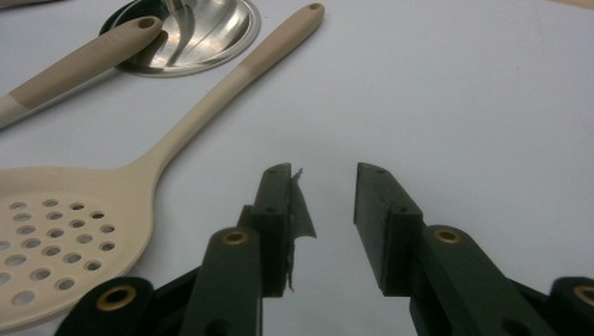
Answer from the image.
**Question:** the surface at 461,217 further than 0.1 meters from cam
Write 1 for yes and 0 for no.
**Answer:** 1

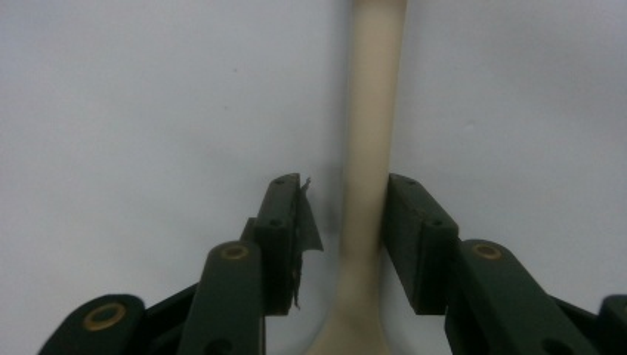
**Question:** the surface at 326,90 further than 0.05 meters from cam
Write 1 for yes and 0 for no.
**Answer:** 1

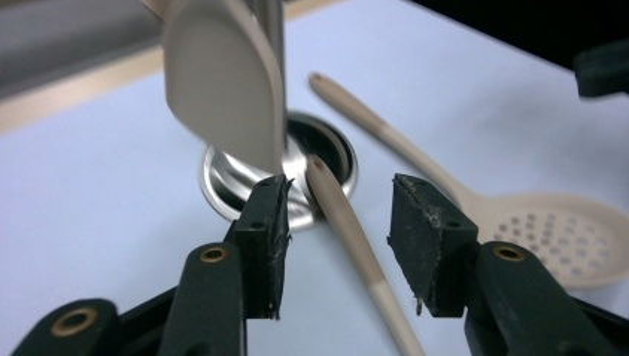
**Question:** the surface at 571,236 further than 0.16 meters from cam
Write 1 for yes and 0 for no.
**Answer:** 1

